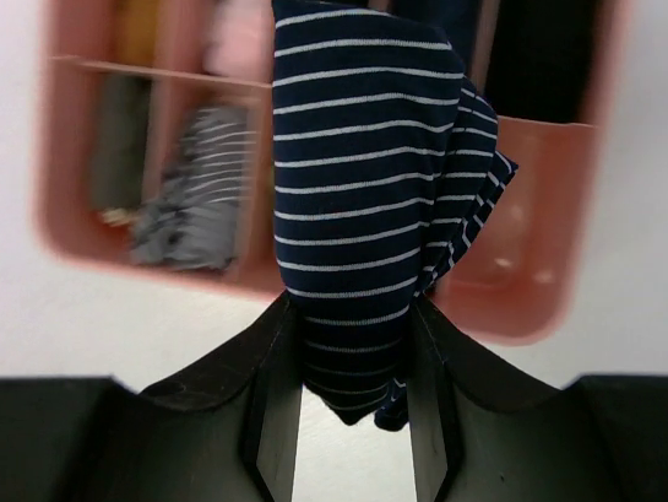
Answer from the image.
[request] Applying a synthetic depth-of-field filter focused right near the lens, which would lose less detail, the grey striped roll at 189,196 or the underwear at 359,147?
[reply] the underwear
[request] If a sideways scanning beam hits the grey striped roll at 189,196 after the underwear at 359,147, is it travelling toward the right or left?
[reply] left
[request] Which way should the grey striped roll at 189,196 slide to get farther from the centre of the photo, left or right?
[reply] left
[request] If you set aside whichever of the grey striped roll at 189,196 and the underwear at 359,147 is farther from the camera, is the underwear at 359,147 what remains?
[reply] yes
